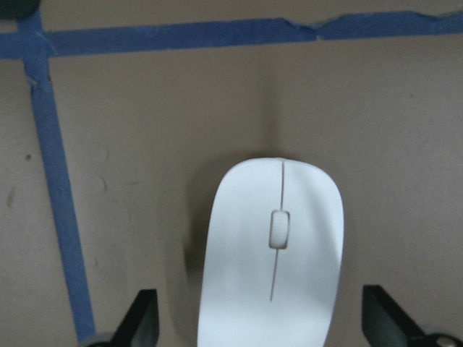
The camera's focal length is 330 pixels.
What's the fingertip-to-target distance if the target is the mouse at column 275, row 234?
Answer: ~41 millimetres
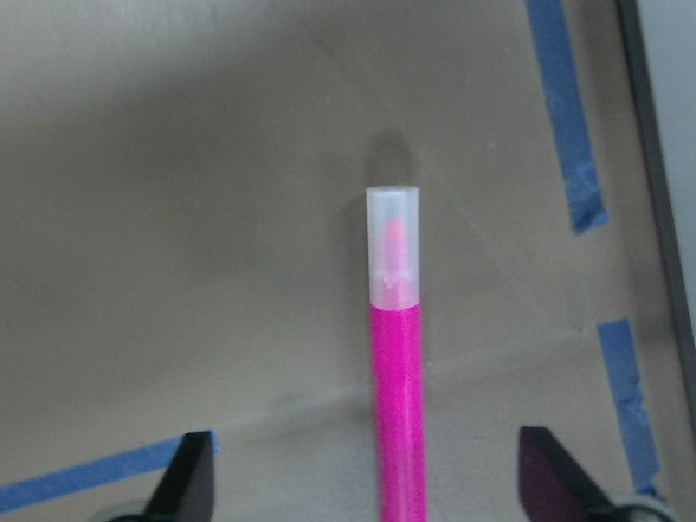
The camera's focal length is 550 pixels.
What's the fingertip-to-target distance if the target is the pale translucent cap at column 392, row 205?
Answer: ~75 millimetres
